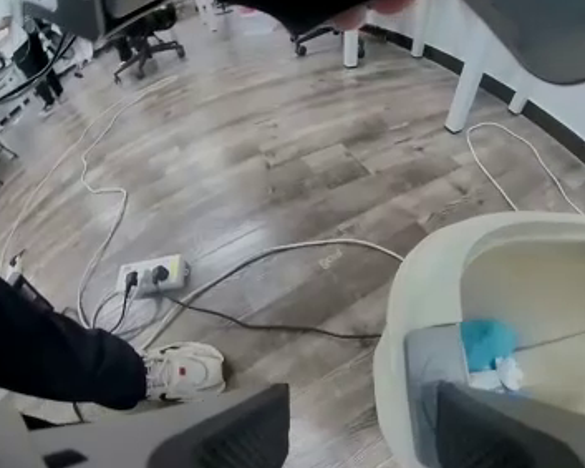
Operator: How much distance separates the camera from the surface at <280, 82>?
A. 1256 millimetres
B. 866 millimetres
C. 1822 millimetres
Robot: A. 1256 millimetres
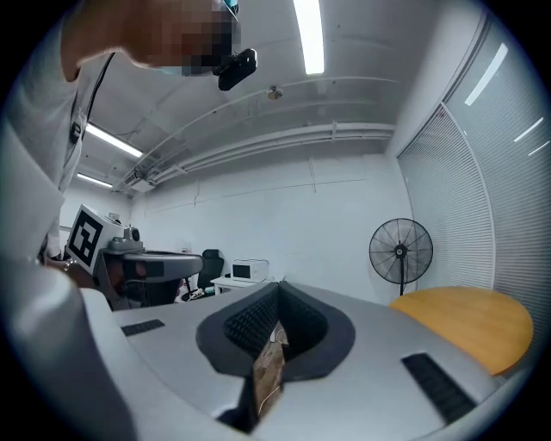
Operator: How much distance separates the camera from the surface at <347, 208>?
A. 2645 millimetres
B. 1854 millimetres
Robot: B. 1854 millimetres
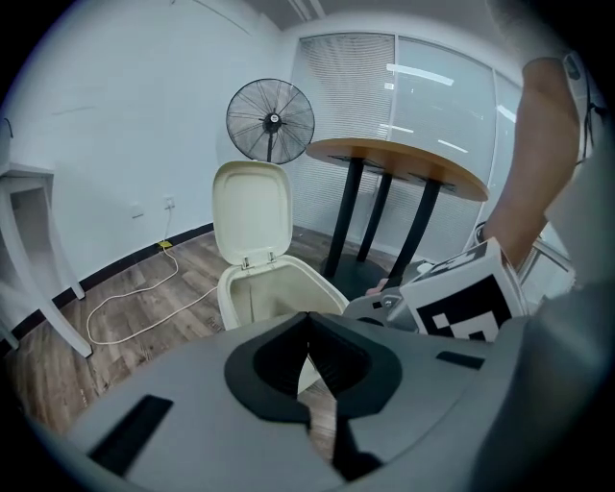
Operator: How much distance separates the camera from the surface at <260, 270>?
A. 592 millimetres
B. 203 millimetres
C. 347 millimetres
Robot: C. 347 millimetres
